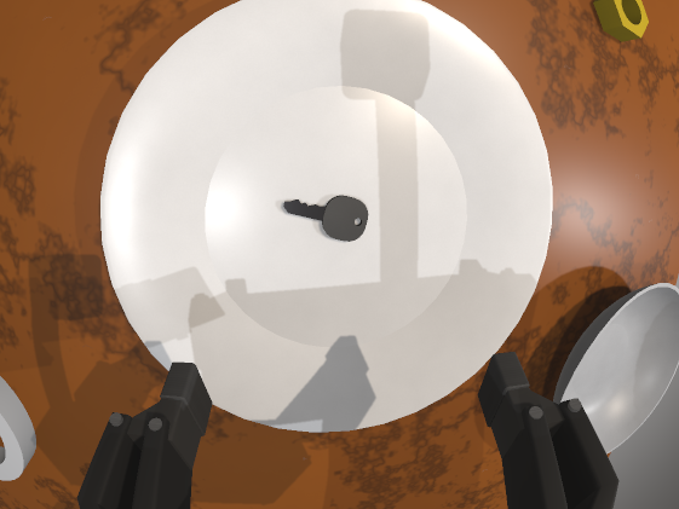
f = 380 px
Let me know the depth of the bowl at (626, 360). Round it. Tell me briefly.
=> Looks like 27 cm.
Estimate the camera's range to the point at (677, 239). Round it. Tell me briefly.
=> Maybe 26 cm.
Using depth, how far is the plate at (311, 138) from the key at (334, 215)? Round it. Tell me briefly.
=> roughly 4 cm
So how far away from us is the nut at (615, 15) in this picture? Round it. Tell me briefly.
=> Depth: 18 cm.
